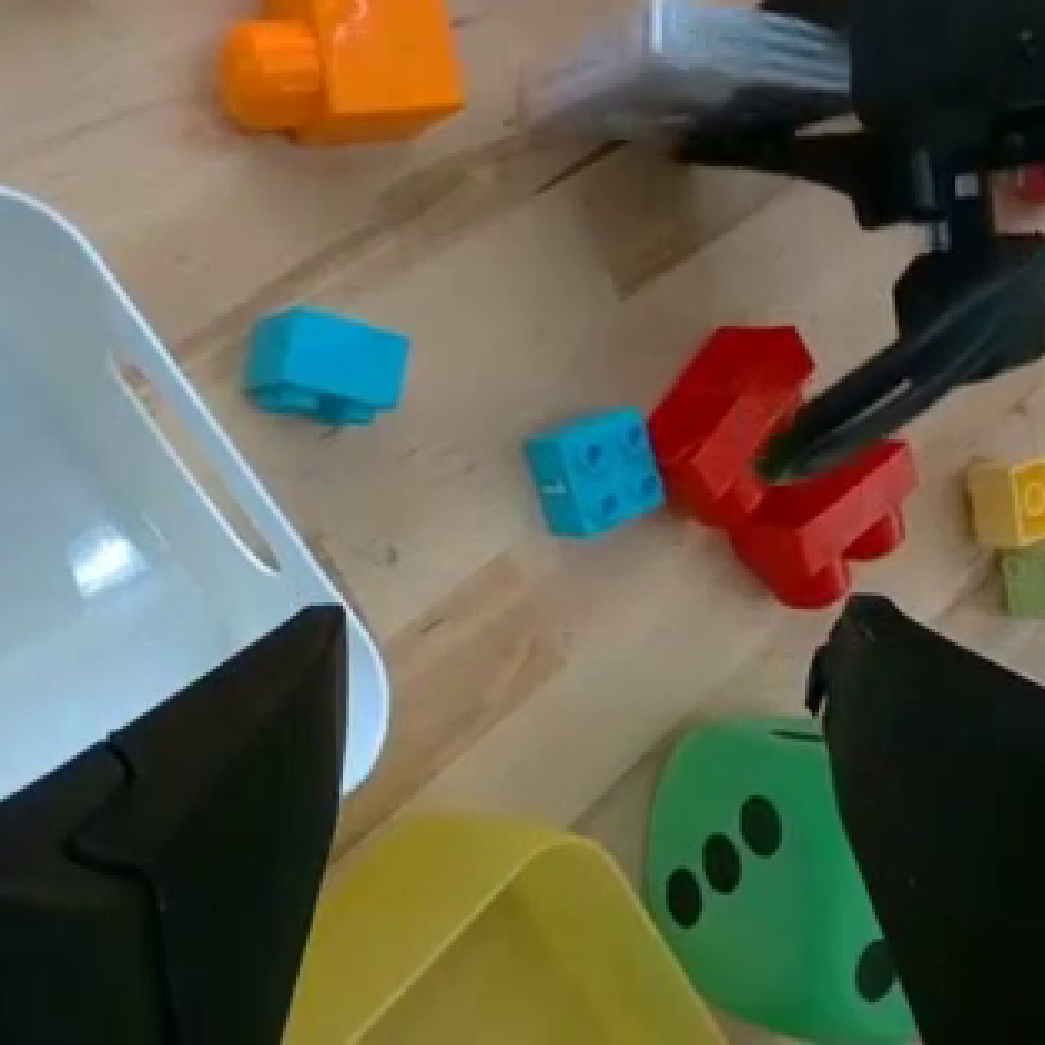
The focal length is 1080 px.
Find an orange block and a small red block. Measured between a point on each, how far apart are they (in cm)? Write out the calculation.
Orange block: at (337, 68), depth ≈ 26.9 cm
Small red block: at (827, 517), depth ≈ 35.2 cm
Offset in the image plane ≈ 18.9 cm
Depth offset = 35.2 - 26.9 = 8.3 cm
Distance = √(offset in the image plane² + depth offset²) = √(18.9² + 8.3²) = 20.6 cm
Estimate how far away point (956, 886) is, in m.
0.080
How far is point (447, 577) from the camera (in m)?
0.319
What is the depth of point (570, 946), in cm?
31.7
